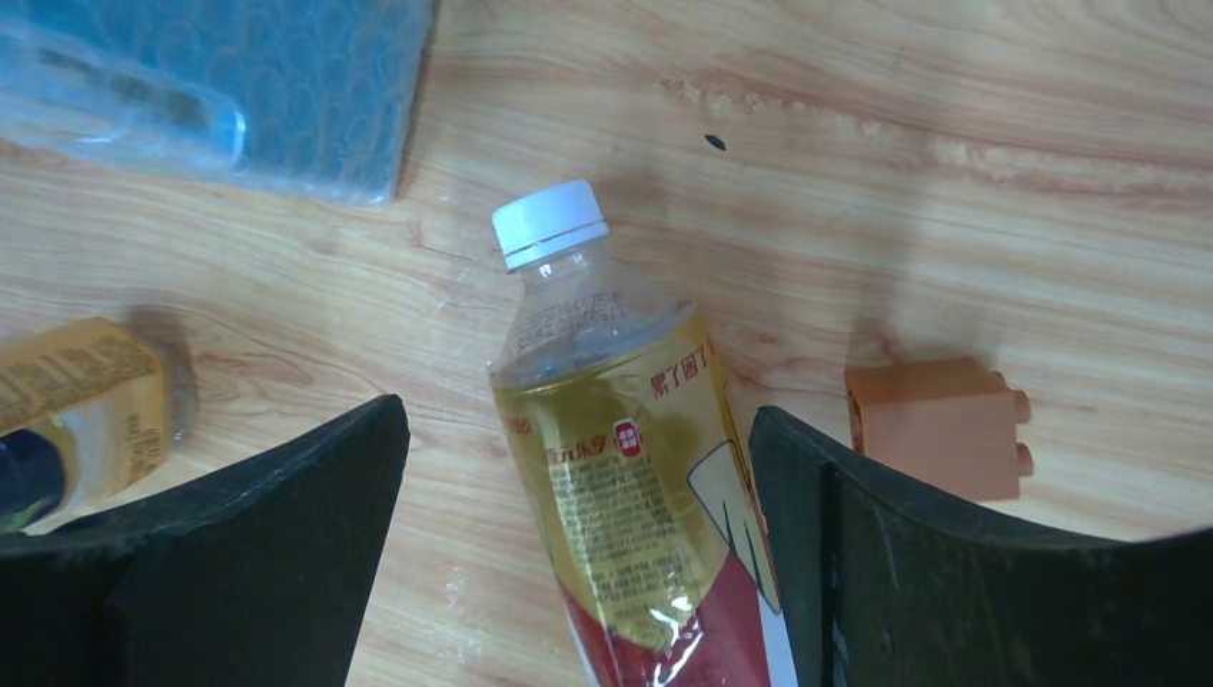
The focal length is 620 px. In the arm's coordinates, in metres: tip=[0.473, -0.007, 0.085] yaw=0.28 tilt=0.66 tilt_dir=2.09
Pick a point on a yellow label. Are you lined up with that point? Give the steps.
Yellow label: pixel (634, 464)
Where the gripper would land if lowered vertically: (579, 409)
Offset right in the image ~ 0.014 m
Offset up in the image ~ -0.014 m
Image right, in the arm's axes = (cos(yaw), sin(yaw)) = (cos(0.28), sin(0.28)) = (0.961, 0.276)
Image up, in the arm's axes = (-sin(yaw), cos(yaw)) = (-0.276, 0.961)
Move = offset right * image right + offset up * image up = 0.014 * (0.961, 0.276) + (-0.014) * (-0.276, 0.961) = (0.017, -0.010) m
New position = tip + move = (0.473, -0.007) + (0.017, -0.010) = (0.490, -0.017) m
Distance to move = sqrt(0.017**2 + (-0.010)**2) = 0.01972 m
Lined up (within 0.02 m)? 0.01972 < 0.02, so yes
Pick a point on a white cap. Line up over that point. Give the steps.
White cap: pixel (549, 221)
Where the gripper would land if lowered vertically: (579, 409)
Offset right in the image ~ -0.012 m
Offset up in the image ~ 0.045 m
Image right, in the arm's axes = (cos(yaw), sin(yaw)) = (cos(0.28), sin(0.28)) = (0.961, 0.276)
Image up, in the arm's axes = (-sin(yaw), cos(yaw)) = (-0.276, 0.961)
Move = offset right * image right + offset up * image up = -0.012 * (0.961, 0.276) + 0.045 * (-0.276, 0.961) = (-0.024, 0.040) m
New position = tip + move = (0.473, -0.007) + (-0.024, 0.040) = (0.449, 0.033) m
Distance to move = sqrt((-0.024)**2 + 0.040**2) = 0.047 m
Already lined up (within 0.02 m)? 0.047 >= 0.02, so no
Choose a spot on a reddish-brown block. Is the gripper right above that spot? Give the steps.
Reddish-brown block: pixel (937, 411)
Where the gripper would land if lowered vertically: (579, 409)
Offset right in the image ~ 0.092 m
Offset up in the image ~ -0.006 m
Image right, in the arm's axes = (cos(yaw), sin(yaw)) = (cos(0.28), sin(0.28)) = (0.961, 0.276)
Image up, in the arm's axes = (-sin(yaw), cos(yaw)) = (-0.276, 0.961)
Move = offset right * image right + offset up * image up = 0.092 * (0.961, 0.276) + (-0.006) * (-0.276, 0.961) = (0.090, 0.020) m
New position = tip + move = (0.473, -0.007) + (0.090, 0.020) = (0.563, 0.013) m
Distance to move = sqrt(0.090**2 + 0.020**2) = 0.092 m
Lined up (within 0.02 m)? 0.092 >= 0.02, so no
